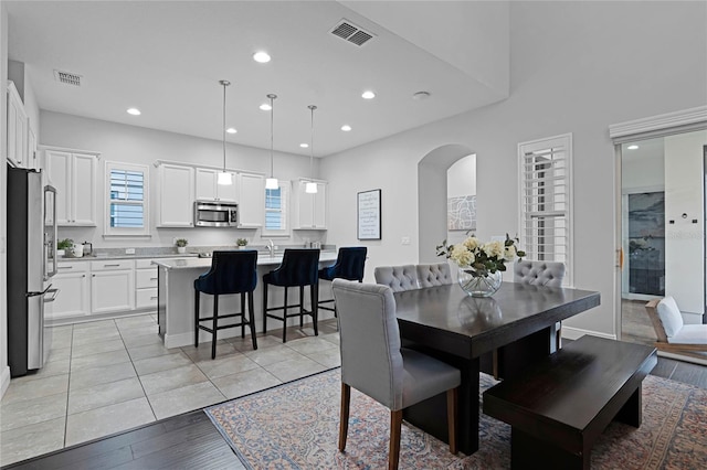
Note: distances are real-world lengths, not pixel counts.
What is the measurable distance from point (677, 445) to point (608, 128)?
3.00 meters

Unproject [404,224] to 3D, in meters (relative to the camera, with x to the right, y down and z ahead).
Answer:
(0.85, -0.17, 6.05)

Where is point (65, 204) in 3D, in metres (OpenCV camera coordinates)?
(-3.92, -0.41, 4.97)

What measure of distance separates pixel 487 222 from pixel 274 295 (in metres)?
2.93

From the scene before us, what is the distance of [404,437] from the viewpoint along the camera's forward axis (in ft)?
7.11

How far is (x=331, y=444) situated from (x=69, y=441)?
5.04 ft

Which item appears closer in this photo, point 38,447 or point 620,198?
point 38,447

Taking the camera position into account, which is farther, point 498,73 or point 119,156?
point 119,156

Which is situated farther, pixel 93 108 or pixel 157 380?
pixel 93 108

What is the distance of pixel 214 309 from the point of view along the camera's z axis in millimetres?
3594

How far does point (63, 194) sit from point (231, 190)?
7.76 ft

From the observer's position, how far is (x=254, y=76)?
3885mm

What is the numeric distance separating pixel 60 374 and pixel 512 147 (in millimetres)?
5282

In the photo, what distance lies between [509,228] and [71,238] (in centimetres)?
604

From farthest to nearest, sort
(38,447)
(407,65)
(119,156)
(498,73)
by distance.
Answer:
(119,156), (498,73), (407,65), (38,447)

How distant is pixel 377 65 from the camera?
3678 mm

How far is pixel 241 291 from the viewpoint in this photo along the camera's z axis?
12.0ft

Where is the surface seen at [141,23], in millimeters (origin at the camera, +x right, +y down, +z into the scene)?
(-1702, -1702, 2936)

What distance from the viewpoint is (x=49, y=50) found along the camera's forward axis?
3342mm

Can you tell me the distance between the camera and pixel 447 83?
414 cm

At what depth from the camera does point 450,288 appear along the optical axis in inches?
123

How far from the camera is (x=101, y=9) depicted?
276 centimetres

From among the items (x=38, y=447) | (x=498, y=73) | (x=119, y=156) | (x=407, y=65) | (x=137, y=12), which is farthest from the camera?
(x=119, y=156)
